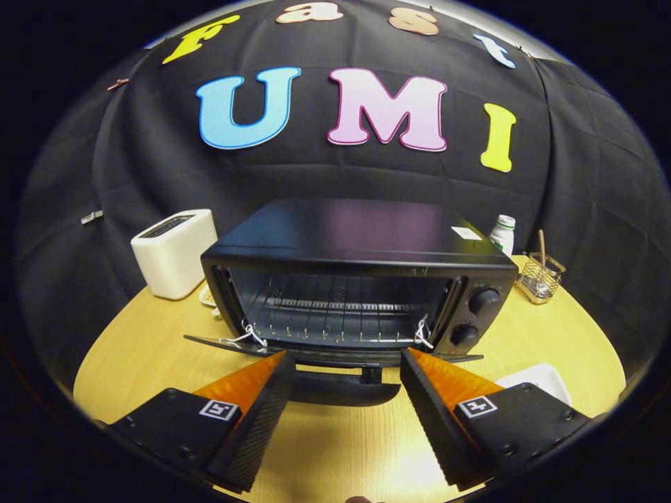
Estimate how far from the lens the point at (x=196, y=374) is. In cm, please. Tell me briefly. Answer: The camera is separated from the point at (x=196, y=374) by 24.8 cm.
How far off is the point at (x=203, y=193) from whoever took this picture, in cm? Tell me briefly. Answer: The distance between the lens and the point at (x=203, y=193) is 58.1 cm.
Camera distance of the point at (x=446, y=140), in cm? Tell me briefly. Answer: Looking through the camera, the point at (x=446, y=140) is about 57.3 cm away.
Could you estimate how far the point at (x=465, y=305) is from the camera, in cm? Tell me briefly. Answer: In camera coordinates, the point at (x=465, y=305) has a depth of 21.0 cm.
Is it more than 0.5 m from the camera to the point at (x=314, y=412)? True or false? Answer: False
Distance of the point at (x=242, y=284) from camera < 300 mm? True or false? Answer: True
